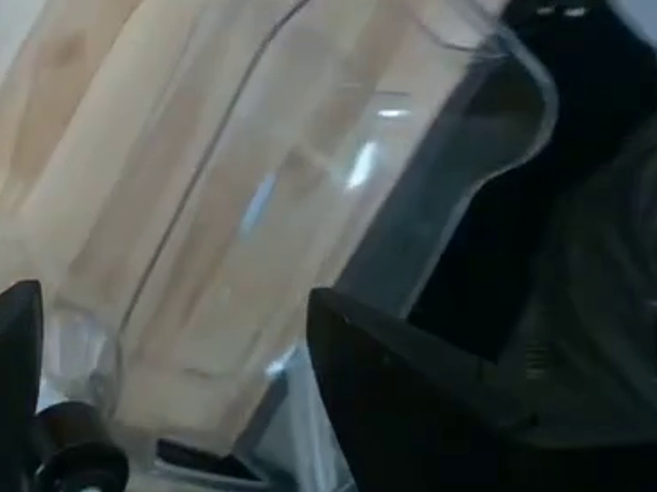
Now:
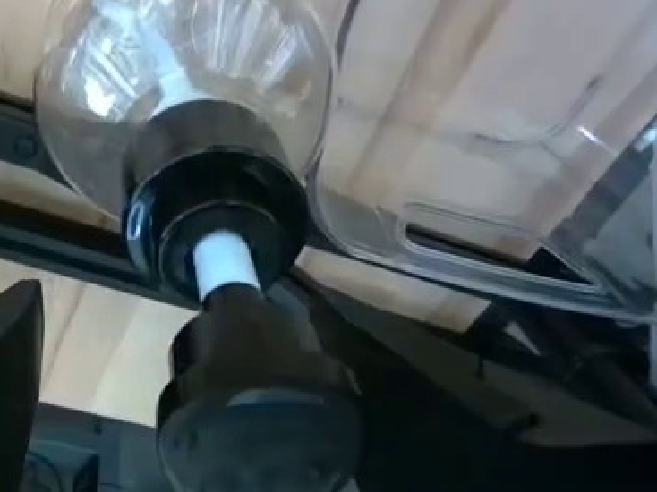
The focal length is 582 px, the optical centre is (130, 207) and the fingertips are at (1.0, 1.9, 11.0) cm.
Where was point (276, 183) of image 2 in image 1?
[115, 457]
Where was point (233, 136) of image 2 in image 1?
[90, 434]
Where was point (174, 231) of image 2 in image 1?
[63, 488]
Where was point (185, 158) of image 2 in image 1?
[66, 448]
